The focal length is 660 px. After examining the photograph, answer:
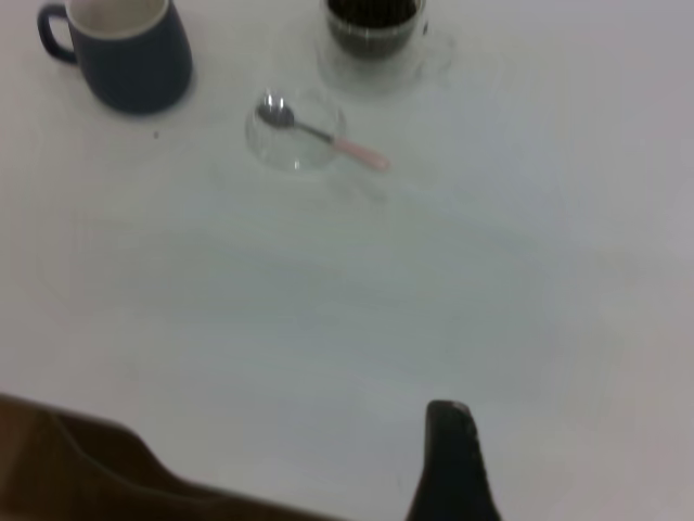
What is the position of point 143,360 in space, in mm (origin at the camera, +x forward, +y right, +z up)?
(468, -140, -67)

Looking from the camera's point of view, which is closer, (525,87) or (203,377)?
(203,377)

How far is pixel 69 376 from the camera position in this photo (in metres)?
0.462

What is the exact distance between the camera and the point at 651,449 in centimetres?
45.0

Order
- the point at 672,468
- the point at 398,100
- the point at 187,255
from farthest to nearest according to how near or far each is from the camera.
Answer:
the point at 398,100 > the point at 187,255 > the point at 672,468

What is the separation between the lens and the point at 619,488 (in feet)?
1.436

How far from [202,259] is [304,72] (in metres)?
0.201

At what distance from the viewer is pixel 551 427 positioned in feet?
1.492

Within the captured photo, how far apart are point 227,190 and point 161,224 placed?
0.192ft

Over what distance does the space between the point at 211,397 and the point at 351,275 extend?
0.448 feet

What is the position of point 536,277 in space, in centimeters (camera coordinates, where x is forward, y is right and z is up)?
(50.6, 14.9, -0.8)

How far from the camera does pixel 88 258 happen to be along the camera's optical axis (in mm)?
502

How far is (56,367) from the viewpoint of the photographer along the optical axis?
46.4 cm

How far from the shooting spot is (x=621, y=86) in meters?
0.591

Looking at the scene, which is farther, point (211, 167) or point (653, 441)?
point (211, 167)

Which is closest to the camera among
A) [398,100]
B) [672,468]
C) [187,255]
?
[672,468]

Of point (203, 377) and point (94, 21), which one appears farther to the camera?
point (94, 21)

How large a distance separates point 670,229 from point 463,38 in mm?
249

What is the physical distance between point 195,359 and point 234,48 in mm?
293

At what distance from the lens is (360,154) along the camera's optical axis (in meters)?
0.552

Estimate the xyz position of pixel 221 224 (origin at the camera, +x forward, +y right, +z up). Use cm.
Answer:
(51.9, -9.4, 3.3)

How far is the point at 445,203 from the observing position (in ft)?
1.750

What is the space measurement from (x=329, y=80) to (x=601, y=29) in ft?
0.859
